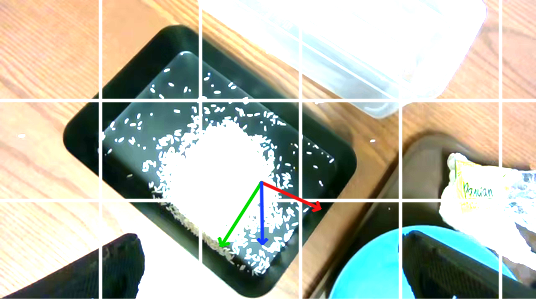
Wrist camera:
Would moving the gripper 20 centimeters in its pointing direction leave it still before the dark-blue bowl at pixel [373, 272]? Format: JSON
{"estimate": false}
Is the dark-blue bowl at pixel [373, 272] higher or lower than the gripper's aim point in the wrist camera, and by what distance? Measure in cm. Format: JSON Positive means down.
{"down_cm": 17.3}
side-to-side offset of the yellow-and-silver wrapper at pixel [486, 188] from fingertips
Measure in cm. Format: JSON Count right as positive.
{"right_cm": 23.7}
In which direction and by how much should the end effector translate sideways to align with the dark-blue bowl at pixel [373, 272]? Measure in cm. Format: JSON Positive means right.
{"right_cm": 11.1}
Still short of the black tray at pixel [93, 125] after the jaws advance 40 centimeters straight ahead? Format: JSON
{"estimate": false}
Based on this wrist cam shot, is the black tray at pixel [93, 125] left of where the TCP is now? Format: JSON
{"estimate": true}
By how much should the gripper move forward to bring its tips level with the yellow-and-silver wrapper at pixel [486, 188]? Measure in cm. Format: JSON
{"estimate_cm": 17.7}
